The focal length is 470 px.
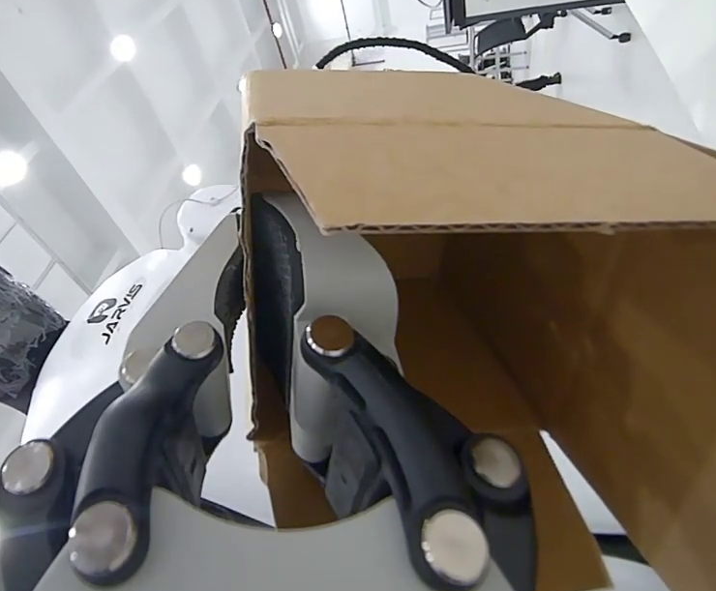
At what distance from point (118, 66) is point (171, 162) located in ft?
3.552

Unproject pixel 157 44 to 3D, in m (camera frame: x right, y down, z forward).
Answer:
(-2.150, -2.639, 4.374)

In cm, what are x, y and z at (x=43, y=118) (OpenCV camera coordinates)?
(-243.6, -133.1, 310.6)

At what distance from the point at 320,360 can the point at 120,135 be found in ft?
15.476

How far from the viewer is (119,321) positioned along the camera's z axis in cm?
42.0

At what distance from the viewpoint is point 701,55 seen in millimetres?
382

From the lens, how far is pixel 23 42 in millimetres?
3059

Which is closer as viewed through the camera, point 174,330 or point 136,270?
point 174,330

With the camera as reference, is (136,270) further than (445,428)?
Yes

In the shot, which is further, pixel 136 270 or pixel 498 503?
pixel 136 270

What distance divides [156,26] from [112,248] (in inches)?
96.16

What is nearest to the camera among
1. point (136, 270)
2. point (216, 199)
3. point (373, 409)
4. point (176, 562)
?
point (176, 562)

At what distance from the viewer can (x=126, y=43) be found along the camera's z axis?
3956mm

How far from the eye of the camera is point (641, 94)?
254.1 cm

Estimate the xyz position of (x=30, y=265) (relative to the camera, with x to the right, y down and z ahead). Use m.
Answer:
(-2.458, -0.191, 3.153)

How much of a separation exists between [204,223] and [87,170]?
3.673 metres

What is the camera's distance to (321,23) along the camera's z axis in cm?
638.6

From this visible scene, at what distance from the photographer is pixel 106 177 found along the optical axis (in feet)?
12.563

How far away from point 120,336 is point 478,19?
910 mm

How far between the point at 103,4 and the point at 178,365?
515.0cm

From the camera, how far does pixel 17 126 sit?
3.078m

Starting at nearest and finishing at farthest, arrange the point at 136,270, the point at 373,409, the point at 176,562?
the point at 176,562 < the point at 373,409 < the point at 136,270

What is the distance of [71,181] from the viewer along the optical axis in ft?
11.166
